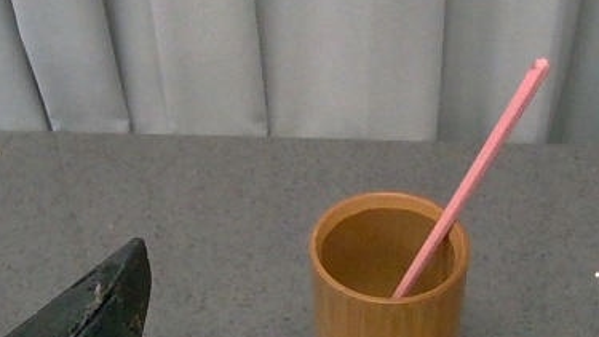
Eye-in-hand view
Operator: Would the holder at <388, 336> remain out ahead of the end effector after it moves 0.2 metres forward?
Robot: no
